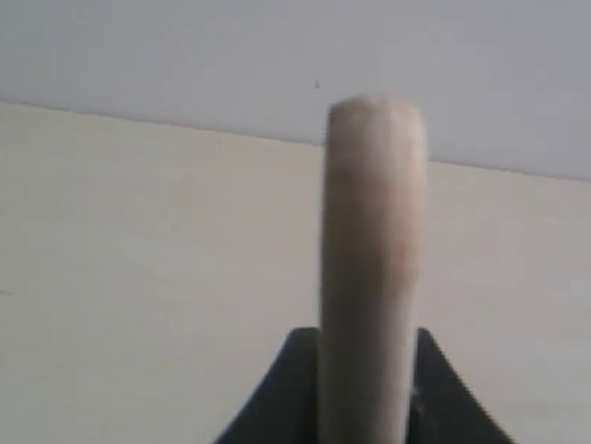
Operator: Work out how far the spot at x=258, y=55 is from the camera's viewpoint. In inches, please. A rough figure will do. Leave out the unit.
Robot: 17
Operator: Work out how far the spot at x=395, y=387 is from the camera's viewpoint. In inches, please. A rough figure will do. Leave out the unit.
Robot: 3
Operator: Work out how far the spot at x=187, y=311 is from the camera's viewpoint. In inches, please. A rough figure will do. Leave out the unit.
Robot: 13
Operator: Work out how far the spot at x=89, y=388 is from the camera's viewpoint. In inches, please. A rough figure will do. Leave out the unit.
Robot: 12
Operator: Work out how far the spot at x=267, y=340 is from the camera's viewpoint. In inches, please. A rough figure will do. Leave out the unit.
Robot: 13
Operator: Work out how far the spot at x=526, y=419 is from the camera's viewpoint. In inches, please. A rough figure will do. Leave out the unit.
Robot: 13
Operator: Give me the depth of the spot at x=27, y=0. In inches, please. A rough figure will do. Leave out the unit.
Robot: 16
